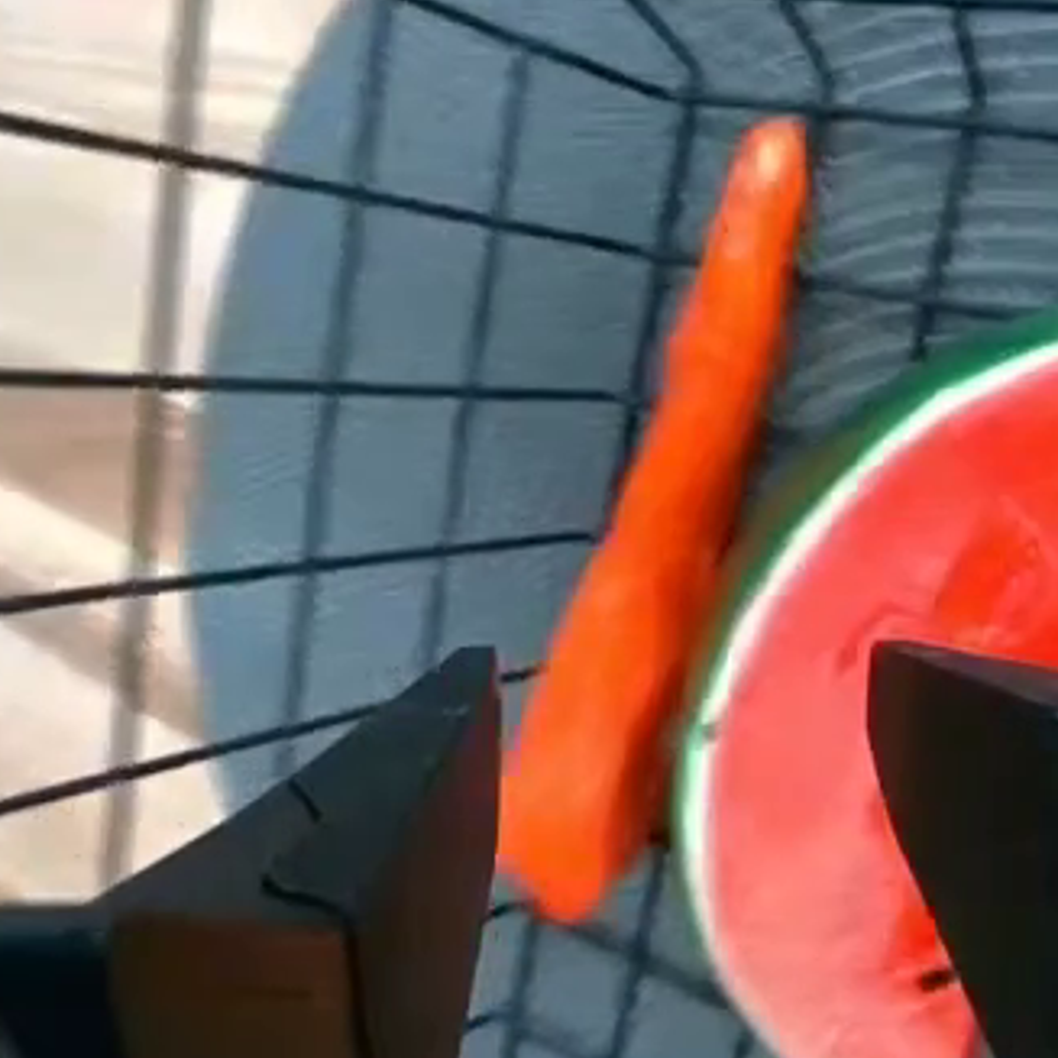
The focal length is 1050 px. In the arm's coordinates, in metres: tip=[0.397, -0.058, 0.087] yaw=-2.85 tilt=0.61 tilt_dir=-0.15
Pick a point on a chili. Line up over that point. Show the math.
Chili: at (655, 538)
Going straight down, the gripper lands at: (919, 564)
Error right in the picture ≈ -0.037 m
Error up in the picture ≈ 0.005 m
Picture right, in the arm's axes = (cos(yaw), sin(yaw)) = (cos(-2.85), sin(-2.85)) = (-0.958, -0.287)
Picture up, in the arm's axes = (-sin(yaw), cos(yaw)) = (0.287, -0.958)
Move = error right × picture right + error up × picture up = -0.037 × (-0.958, -0.287) + 0.005 × (0.287, -0.958) = (0.037, 0.006) m
Goal = tip + move = (0.397, -0.058) + (0.037, 0.006) = (0.434, -0.052) m
Distance to move = √(0.037² + 0.006²) = 0.037 m
Lined up already (within 0.02 m)? 0.037 ≥ 0.02, so no
